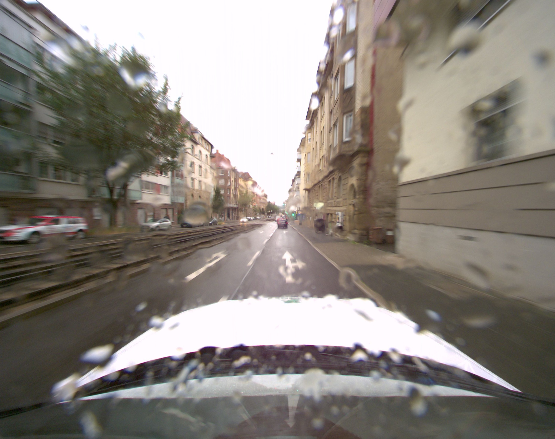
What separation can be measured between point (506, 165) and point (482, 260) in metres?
1.88

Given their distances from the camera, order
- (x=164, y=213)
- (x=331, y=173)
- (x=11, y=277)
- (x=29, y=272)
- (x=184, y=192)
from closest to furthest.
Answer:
1. (x=11, y=277)
2. (x=29, y=272)
3. (x=331, y=173)
4. (x=164, y=213)
5. (x=184, y=192)

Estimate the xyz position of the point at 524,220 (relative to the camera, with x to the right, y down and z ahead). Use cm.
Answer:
(416, 3, 355)

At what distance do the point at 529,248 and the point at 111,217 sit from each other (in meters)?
24.1

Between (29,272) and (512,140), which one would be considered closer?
(512,140)

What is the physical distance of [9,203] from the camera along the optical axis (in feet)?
46.4

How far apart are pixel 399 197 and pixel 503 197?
3.52 meters

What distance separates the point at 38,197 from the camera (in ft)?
51.8

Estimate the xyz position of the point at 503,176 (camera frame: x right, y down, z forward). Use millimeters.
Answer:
(4149, -760, 3883)

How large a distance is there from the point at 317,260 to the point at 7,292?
7643mm

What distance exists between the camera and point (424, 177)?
19.8 feet

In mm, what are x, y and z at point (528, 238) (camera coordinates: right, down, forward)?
(4192, 337, 3525)

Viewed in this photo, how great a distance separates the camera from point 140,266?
259 inches

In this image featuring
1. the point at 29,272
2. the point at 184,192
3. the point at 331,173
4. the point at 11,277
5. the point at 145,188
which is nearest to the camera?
the point at 11,277

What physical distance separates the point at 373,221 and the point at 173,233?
16.5 m

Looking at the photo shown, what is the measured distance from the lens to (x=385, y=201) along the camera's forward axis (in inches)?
473

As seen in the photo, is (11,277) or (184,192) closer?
(11,277)

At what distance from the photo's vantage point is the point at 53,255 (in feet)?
27.0

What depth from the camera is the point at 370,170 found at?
11863 mm

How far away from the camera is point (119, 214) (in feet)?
78.2

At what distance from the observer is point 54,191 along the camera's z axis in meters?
16.8

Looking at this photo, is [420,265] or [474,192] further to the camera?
[420,265]

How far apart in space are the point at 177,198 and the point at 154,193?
17.4 feet
